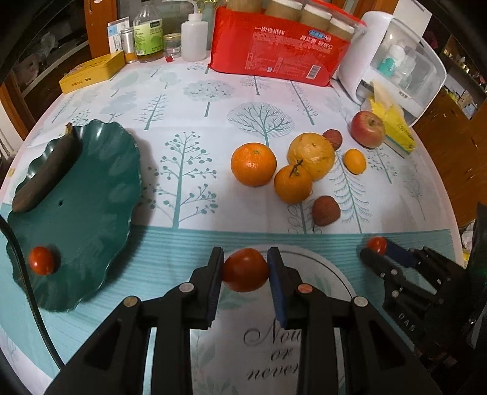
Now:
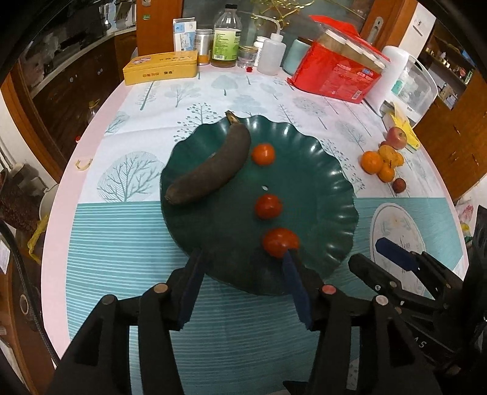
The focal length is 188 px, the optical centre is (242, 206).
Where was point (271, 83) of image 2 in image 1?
[183, 70]
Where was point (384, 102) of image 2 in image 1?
[361, 82]
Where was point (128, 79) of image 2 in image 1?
[64, 89]
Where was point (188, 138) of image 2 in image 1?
[41, 155]
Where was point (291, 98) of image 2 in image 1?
[187, 84]
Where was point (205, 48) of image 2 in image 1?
[131, 46]
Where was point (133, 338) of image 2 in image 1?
out of view
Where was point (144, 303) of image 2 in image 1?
on the gripper
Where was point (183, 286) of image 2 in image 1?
on the gripper
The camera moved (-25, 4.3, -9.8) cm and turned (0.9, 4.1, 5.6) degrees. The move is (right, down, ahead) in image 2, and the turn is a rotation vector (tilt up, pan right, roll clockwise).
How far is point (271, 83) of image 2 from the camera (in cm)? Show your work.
Match in image 1: (183, 70)
Lens distortion: too large to triangulate
Estimated depth: about 39.6 cm
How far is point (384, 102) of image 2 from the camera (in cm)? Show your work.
Match in image 1: (361, 82)
Lens distortion: too large to triangulate
Estimated depth: about 41.4 cm
